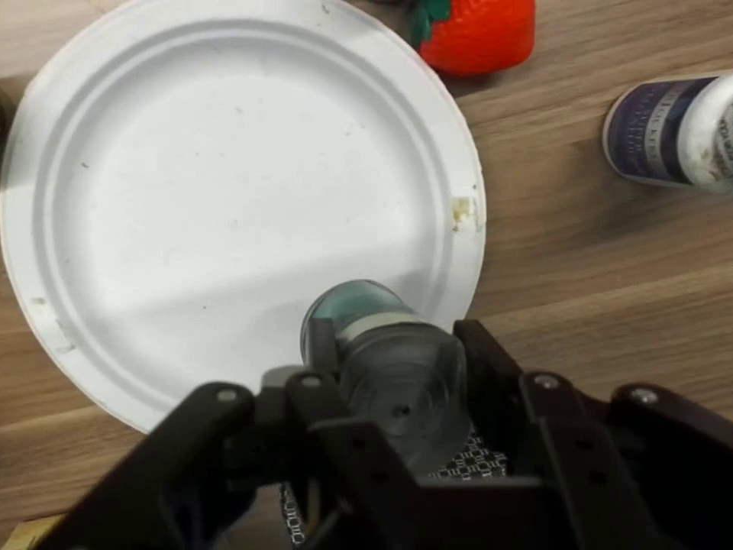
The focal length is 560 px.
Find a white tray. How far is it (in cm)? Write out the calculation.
Position in the image: (230, 191)
Edge pixels: (4, 261), (458, 108)
Size in pixels = sqrt((458 - 4)^2 + (261 - 108)^2) = 479 px
Physical size ≈ 21.4 cm
Depth = focal length * physical size / size in pixels = 560 * 21.4 / 479 = 25.0 cm
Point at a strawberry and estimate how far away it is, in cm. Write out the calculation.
Position in the image: (479, 33)
Edge pixels: (410, 38), (534, 38)
Size in pixels = 534 - 410 = 124 px
Physical size ≈ 4.8 cm
Depth = focal length * physical size / size in pixels = 560 * 4.8 / 124 = 21.7 cm
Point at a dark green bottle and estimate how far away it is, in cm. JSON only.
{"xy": [359, 302], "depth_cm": 18.5}
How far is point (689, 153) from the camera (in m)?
0.20
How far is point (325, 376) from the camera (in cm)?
12.8
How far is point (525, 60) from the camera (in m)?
0.25
